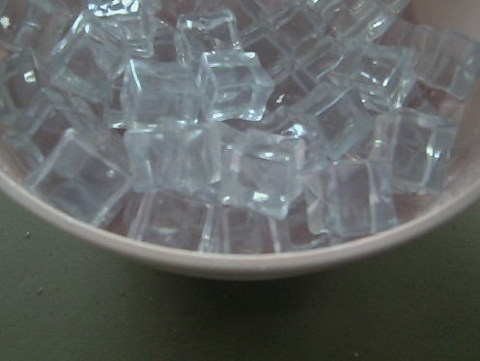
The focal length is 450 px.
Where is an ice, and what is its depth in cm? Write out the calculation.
Position in the image: (235, 85)
Edge pixels: (198, 86), (273, 84)
Apparent size = √((273 - 198)² + (86 - 84)²) = 75 px
Actual size ≈ 2.9 cm
Depth = focal length · actual size / apparent size = 450 · 2.9 / 75 = 17.4 cm
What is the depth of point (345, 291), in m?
0.190
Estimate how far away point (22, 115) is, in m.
0.151
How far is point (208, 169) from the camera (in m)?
0.147
